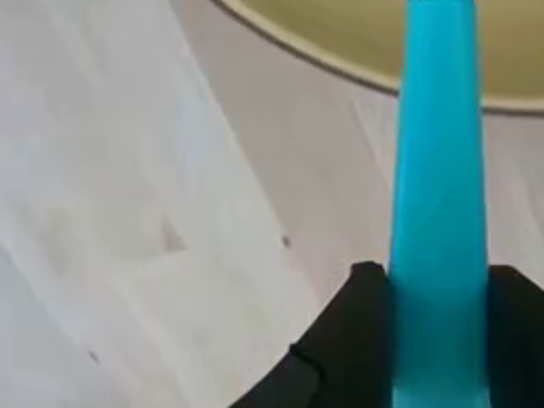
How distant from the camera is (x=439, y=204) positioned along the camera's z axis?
0.09m

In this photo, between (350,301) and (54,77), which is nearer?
(350,301)

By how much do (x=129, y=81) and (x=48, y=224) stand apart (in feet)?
0.29

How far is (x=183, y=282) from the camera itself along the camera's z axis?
295 mm

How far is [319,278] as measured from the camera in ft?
0.87

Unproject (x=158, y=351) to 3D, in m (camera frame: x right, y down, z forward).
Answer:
(-0.051, 0.068, 0.326)

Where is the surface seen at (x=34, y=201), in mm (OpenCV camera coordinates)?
(-98, -1, 302)

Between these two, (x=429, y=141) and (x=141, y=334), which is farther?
(x=141, y=334)

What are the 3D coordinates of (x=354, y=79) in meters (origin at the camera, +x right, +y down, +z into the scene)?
(0.024, -0.036, 0.191)

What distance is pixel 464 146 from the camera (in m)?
0.09

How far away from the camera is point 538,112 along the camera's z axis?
0.565ft

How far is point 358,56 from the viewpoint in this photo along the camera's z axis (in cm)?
18.7

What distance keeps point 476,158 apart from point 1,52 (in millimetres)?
220

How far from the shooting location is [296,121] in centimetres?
23.1

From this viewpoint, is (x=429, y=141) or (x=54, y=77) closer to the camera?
(x=429, y=141)

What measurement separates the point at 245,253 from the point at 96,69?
0.09 m

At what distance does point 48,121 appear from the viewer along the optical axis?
0.27 m

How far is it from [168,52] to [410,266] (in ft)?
0.54

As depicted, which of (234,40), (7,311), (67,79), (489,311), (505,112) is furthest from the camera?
(7,311)

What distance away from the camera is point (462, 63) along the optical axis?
91 millimetres

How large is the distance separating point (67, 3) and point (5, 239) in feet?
0.41

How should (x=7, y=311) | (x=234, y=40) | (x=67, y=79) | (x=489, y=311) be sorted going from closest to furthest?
1. (x=489, y=311)
2. (x=234, y=40)
3. (x=67, y=79)
4. (x=7, y=311)

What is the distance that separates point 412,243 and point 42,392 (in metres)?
0.33
